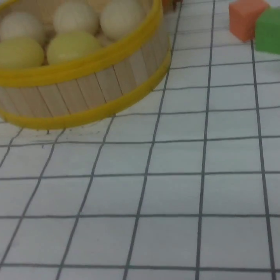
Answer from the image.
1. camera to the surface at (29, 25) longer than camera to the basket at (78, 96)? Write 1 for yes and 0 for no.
1
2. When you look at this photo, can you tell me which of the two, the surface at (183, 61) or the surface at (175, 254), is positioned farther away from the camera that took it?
The surface at (183, 61).
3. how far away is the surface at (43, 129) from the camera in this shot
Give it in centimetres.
37.4 centimetres.
